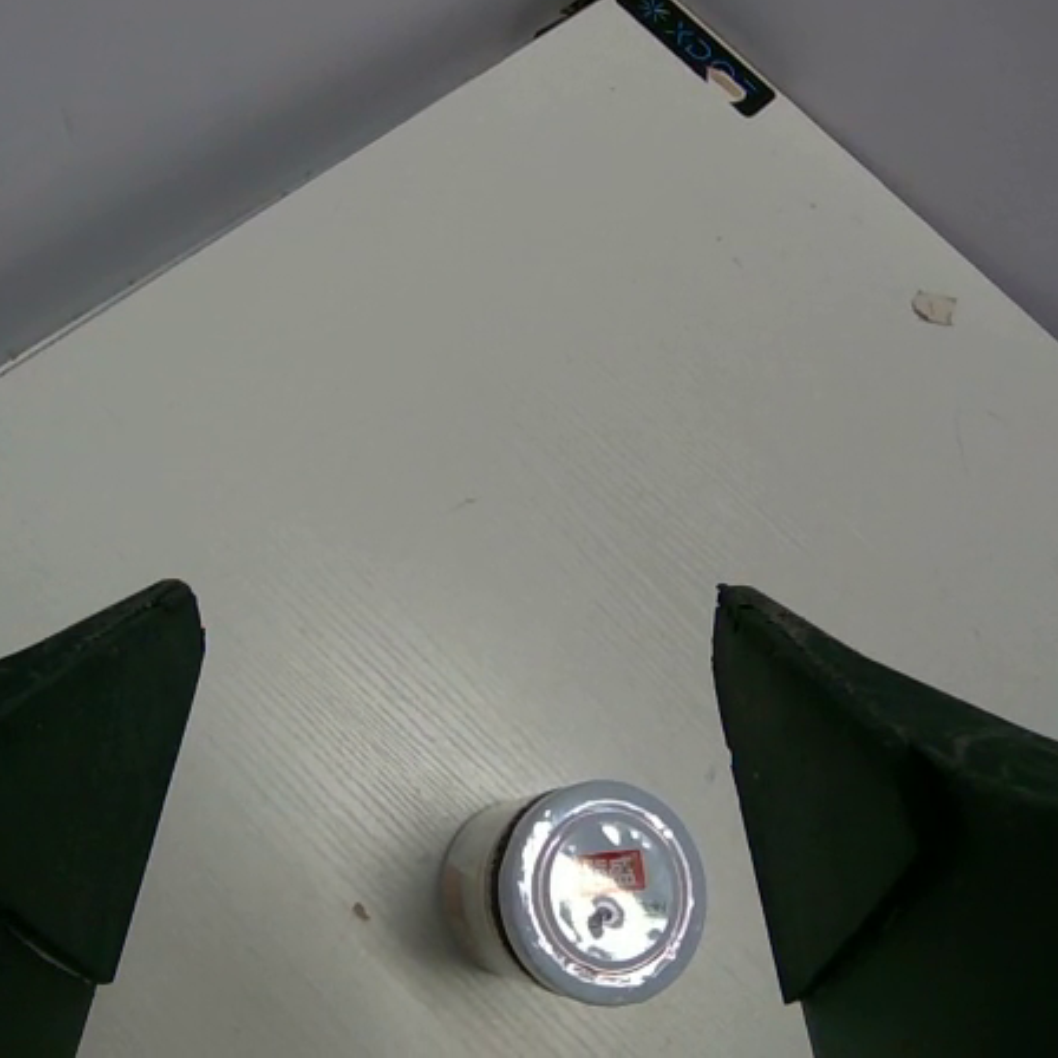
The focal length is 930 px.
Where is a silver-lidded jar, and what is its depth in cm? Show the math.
Pixel: (575, 886)
Opposite edges: (573, 785), (573, 997)
Size in the image = 997 - 785 = 212 px
True size ≈ 5.7 cm
Depth = focal length × true size / size in the image = 930 × 5.7 / 212 = 25.0 cm
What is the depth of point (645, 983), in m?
0.26
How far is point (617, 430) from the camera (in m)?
0.44
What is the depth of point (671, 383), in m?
0.46
